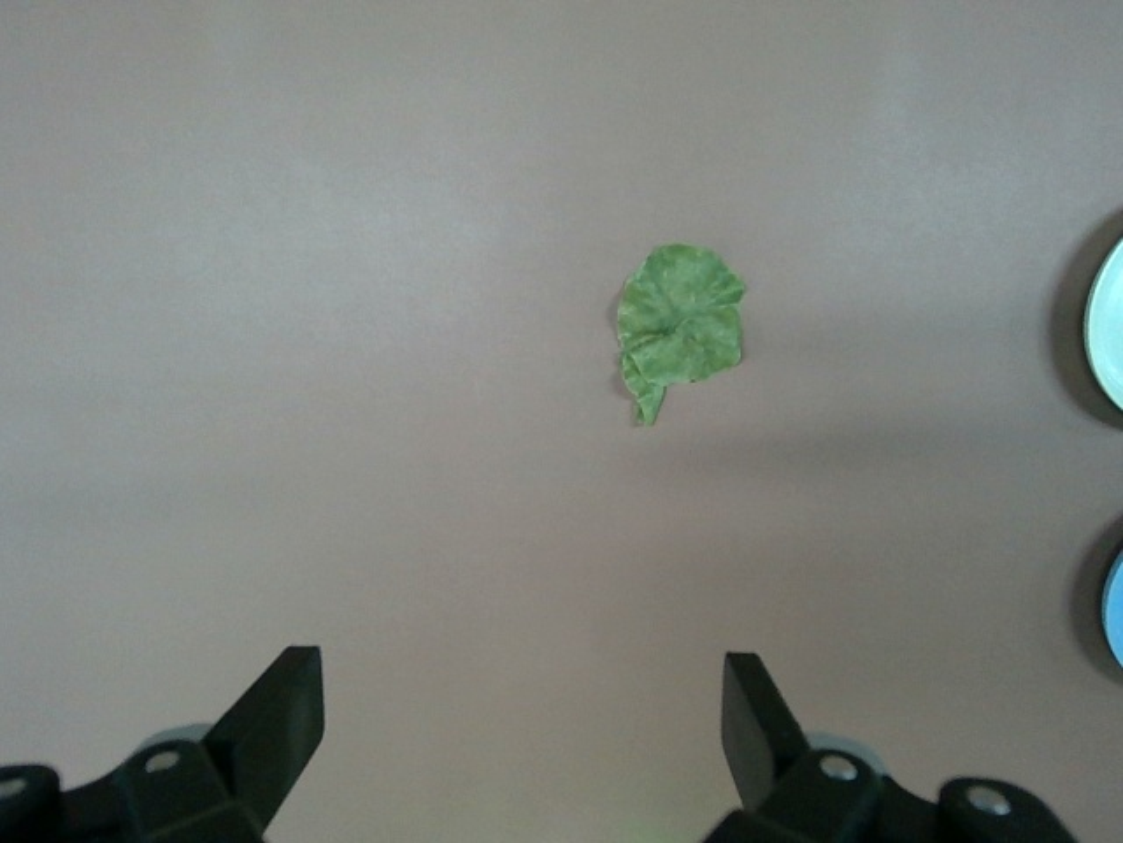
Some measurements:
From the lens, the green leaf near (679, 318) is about 0.549 meters away.
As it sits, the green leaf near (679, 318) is 0.016 meters tall.
